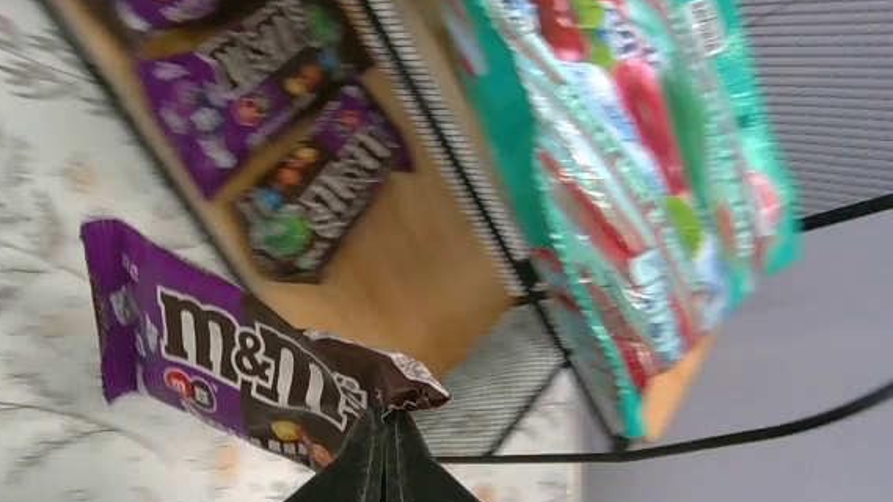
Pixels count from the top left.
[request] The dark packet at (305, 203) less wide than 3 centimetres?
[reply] no
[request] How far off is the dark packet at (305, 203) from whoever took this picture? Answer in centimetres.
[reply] ~29.2 centimetres
